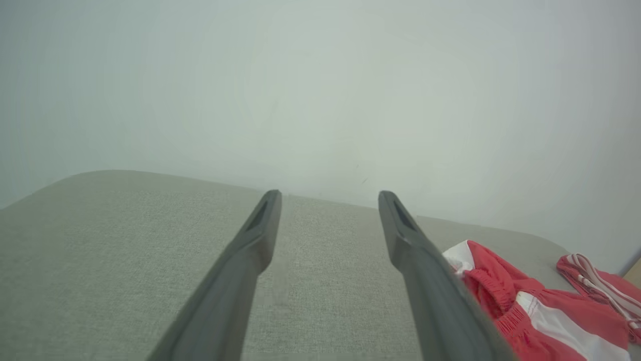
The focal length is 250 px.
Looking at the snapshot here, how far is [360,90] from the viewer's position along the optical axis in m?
0.561

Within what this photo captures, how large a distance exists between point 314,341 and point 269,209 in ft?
0.573

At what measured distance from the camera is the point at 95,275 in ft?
0.723

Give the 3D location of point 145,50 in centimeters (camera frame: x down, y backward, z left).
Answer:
(-29.3, -48.5, 36.8)

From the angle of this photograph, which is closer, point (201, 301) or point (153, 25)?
point (201, 301)

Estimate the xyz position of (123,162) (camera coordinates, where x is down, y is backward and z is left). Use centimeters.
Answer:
(-6.8, -57.1, 48.1)

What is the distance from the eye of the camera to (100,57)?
1.575 ft

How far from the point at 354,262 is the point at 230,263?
262 mm

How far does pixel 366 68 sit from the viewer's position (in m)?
0.543

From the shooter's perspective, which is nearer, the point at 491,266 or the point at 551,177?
the point at 491,266

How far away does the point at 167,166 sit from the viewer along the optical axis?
23.05 inches

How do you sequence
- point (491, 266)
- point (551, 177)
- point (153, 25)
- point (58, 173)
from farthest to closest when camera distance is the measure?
point (551, 177) > point (58, 173) > point (153, 25) > point (491, 266)

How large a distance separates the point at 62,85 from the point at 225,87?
35.6 cm

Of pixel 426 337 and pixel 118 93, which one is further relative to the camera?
pixel 118 93

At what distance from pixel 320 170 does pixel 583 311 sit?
0.516 meters

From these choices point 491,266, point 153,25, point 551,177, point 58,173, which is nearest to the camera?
point 491,266

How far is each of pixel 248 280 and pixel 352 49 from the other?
571 millimetres

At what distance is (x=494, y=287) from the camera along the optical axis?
0.838ft

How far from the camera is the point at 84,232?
266mm

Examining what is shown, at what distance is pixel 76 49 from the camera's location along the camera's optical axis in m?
0.469

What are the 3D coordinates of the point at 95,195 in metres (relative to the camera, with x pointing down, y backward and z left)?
(0.007, -0.339, 0.331)

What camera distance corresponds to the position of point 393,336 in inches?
9.13
